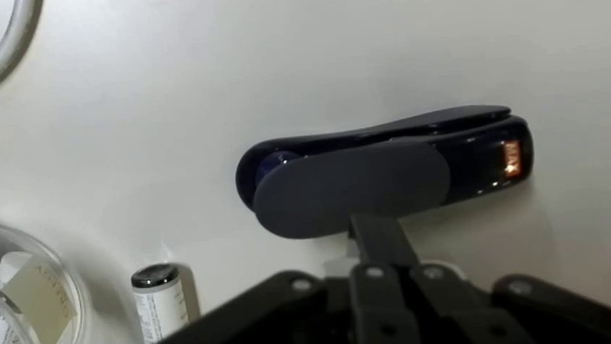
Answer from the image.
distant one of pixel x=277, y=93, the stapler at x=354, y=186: pixel x=277, y=93
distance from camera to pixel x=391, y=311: 4.1 in
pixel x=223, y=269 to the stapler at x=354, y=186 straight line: 4.0 in
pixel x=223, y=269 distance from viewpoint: 10.9 in
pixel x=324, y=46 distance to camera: 10.2 in
